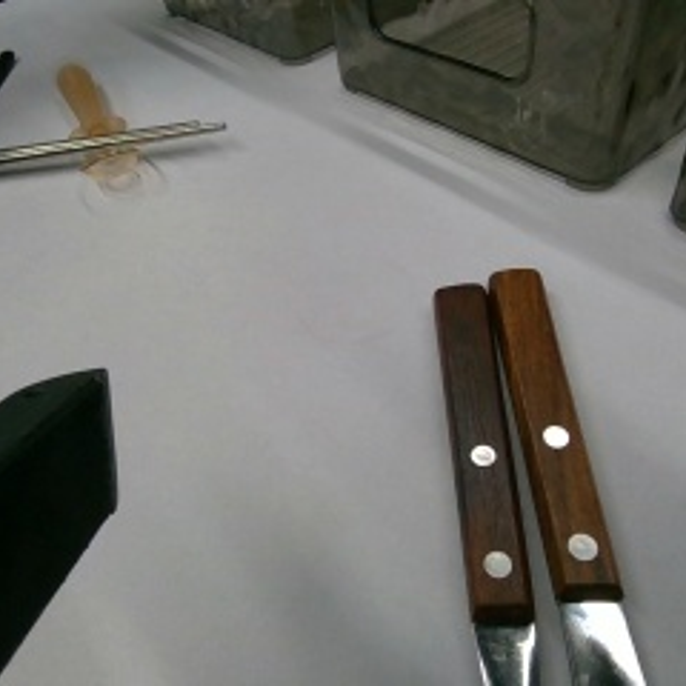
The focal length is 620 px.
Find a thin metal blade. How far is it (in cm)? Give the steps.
Position in the image: (604, 655)
Edge pixels: (570, 650), (629, 639)
Span in the image = sqrt((629 - 570)^2 + (650 - 639)^2) = 60 px
Real span: about 1.2 cm
Distance from the camera = focal length * real span / span in the image = 620 * 1.2 / 60 = 12.4 cm
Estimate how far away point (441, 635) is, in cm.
13.0
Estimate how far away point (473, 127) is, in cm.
24.7
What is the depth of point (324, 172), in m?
0.25
